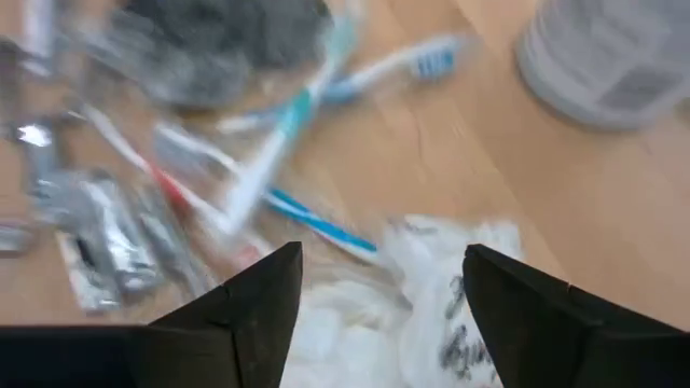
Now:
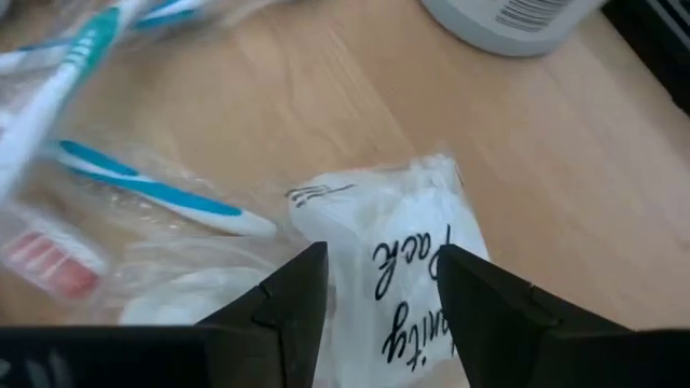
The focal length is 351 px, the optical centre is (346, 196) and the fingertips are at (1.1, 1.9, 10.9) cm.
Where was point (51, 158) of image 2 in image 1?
[265, 198]
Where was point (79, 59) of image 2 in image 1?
[285, 127]
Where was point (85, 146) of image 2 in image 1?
[280, 189]
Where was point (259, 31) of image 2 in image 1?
[398, 107]
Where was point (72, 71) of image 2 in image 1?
[282, 136]
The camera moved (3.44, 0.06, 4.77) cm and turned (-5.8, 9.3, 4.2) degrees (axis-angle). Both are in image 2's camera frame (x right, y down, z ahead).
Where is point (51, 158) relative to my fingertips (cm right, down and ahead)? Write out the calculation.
Same point in image 1: (265, 198)
Lens distortion: small
With the camera's turn undone = (265, 198) rotated by (5.8, -9.3, -4.2) degrees = (201, 170)
Parallax in x = 201 - 51 = 150 px
Pixels from centre = 201 - 346 = -145 px
Depth = (focal length · move right - pixels from centre · move ahead) / parallax = (351 · 3.44 - (-145) · 4.77) / 150 = (1207.44 - (-691.65)) / 150 = 1899.09 / 150 = 12.7 cm
Right of the camera = (x - centre x) · depth / focal length = (51 - 346) · 12.7 / 351 = -10.7 cm
Down from the camera = (y - centre y) · depth / focal length = (158 - 196) · 12.7 / 351 = -1.4 cm
Offset = (right, down, depth) - fingertips = (-10.7, -1.4, 12.7) - (1.1, 1.9, 10.9) = (-11.8, -3.3, 1.8) cm
Would closing now pinch that exact spot? no
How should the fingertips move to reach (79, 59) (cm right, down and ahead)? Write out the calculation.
Same point in image 1: (285, 127)
Lens distortion: small
With the camera's turn undone = (285, 127) rotated by (5.8, -9.3, -4.2) degrees = (215, 92)
Parallax in x = 215 - 79 = 136 px
Pixels from centre = 215 - 346 = -131 px
Depth = (focal length · move right - pixels from centre · move ahead) / parallax = (351 · 3.44 - (-131) · 4.77) / 136 = (1207.44 - (-624.87)) / 136 = 1832.31 / 136 = 13.5 cm
Right of the camera = (x - centre x) · depth / focal length = (79 - 346) · 13.5 / 351 = -10.3 cm
Down from the camera = (y - centre y) · depth / focal length = (59 - 196) · 13.5 / 351 = -5.3 cm
Offset = (right, down, depth) - fingertips = (-10.3, -5.3, 13.5) - (1.1, 1.9, 10.9) = (-11.4, -7.2, 2.6) cm
Would closing now pinch that exact spot? no
